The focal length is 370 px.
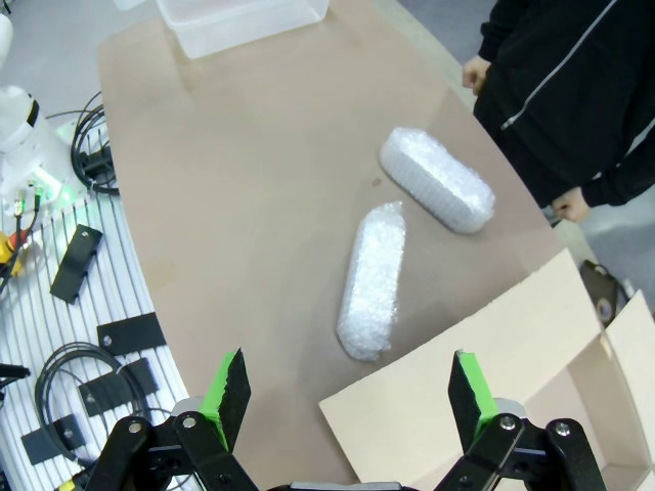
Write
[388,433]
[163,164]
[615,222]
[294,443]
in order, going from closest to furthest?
[388,433], [294,443], [163,164], [615,222]

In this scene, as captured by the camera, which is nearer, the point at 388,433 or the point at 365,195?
the point at 388,433

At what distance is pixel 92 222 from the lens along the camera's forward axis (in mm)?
630

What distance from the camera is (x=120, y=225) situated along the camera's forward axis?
0.63 metres

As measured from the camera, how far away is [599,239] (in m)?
1.65

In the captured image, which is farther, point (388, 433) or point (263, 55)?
point (263, 55)

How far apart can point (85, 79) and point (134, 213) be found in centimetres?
187.9

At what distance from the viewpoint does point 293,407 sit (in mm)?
422

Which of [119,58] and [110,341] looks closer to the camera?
[110,341]

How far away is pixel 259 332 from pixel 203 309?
7.9 cm

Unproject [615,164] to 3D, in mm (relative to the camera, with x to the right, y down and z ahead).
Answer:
(561, -174, 552)

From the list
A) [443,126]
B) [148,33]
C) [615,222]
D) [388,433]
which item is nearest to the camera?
[388,433]

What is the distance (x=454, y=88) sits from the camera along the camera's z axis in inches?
70.97

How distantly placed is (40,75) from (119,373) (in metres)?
2.32

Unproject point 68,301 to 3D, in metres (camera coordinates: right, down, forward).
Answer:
(-0.476, 0.088, 0.560)

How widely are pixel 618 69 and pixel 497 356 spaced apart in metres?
0.50

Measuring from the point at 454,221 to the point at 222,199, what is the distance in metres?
0.33

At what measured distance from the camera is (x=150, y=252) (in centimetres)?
47.3

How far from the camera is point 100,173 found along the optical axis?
654 millimetres

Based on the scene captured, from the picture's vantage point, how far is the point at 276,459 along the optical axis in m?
0.40

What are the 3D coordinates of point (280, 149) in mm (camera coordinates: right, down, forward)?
(-70, -156, 542)

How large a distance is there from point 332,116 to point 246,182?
181mm

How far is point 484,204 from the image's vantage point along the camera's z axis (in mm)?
452
